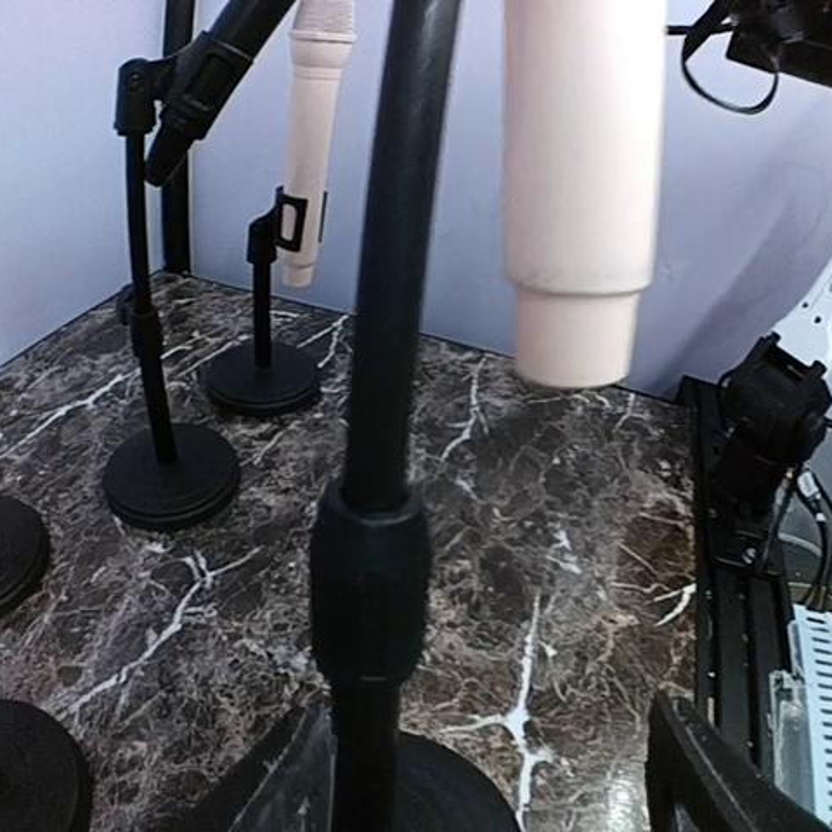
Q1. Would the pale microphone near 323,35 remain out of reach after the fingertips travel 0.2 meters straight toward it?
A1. Yes

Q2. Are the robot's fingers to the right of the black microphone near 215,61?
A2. Yes

